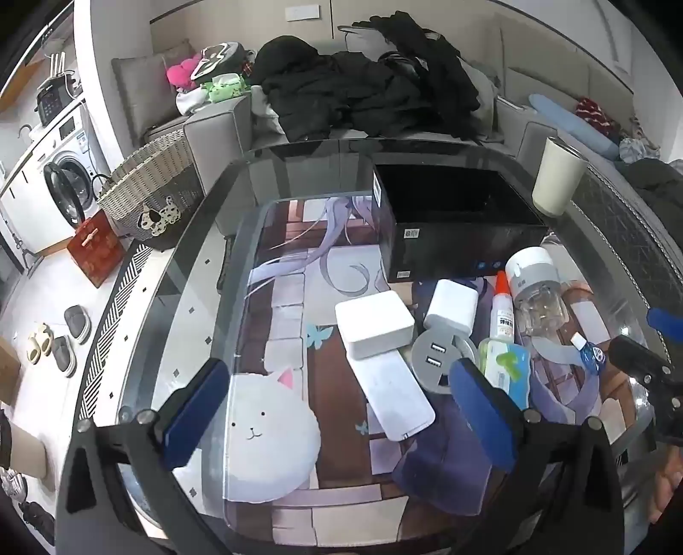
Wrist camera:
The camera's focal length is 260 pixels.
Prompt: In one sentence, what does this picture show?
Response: Robot gripper jaws with blue pads reach over a glass-topped table holding a black box and a cluster of small items, with a sofa piled with dark clothes behind it.

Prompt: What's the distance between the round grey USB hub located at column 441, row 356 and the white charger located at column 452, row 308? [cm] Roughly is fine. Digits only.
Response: 4

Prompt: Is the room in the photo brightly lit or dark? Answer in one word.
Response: Bright

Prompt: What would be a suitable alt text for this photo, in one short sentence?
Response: Grippers hover over a cluttered living-room table.

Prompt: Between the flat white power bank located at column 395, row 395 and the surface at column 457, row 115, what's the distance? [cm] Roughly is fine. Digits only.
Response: 92

